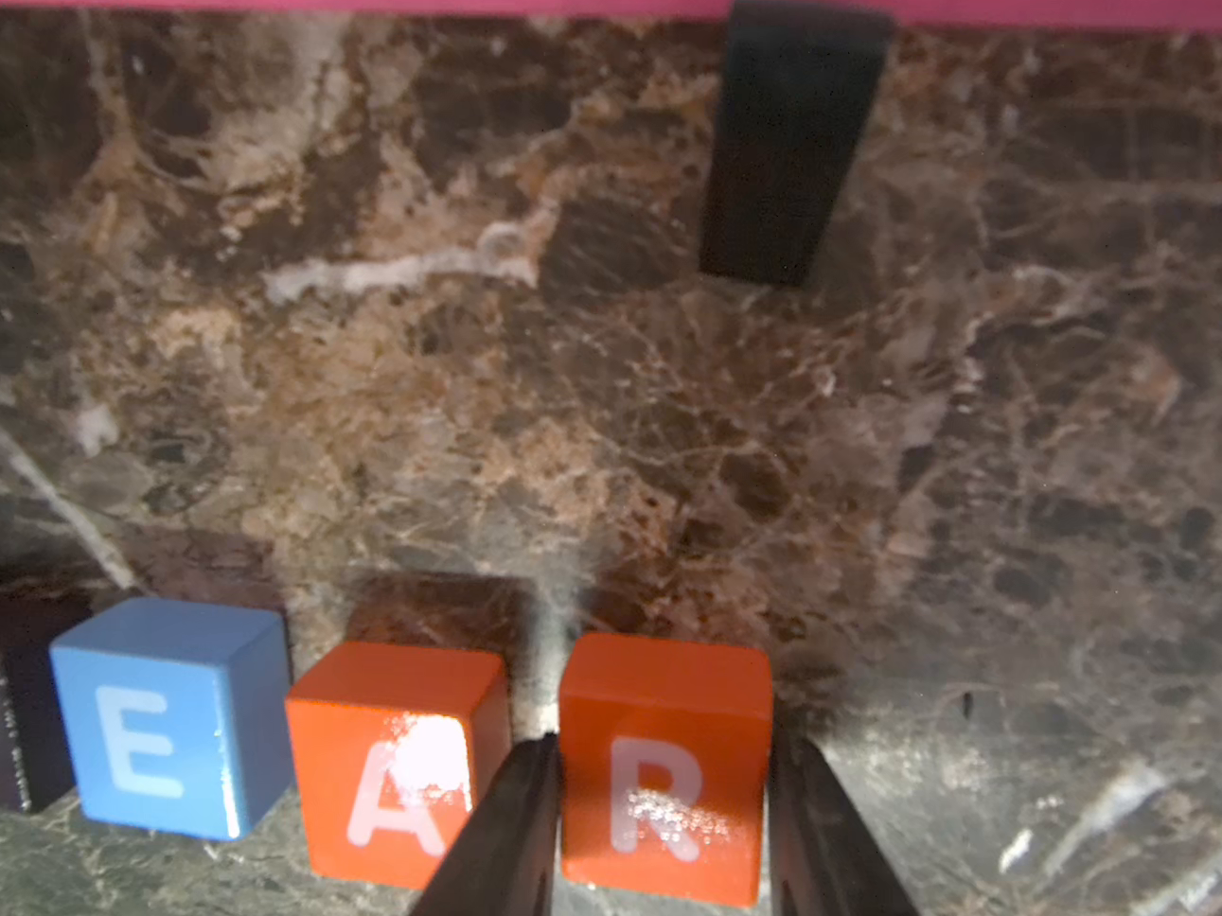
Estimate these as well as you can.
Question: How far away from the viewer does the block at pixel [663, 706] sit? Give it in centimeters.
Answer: 8.7 centimeters

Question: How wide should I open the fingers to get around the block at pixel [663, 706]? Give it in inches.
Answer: 1.1 inches

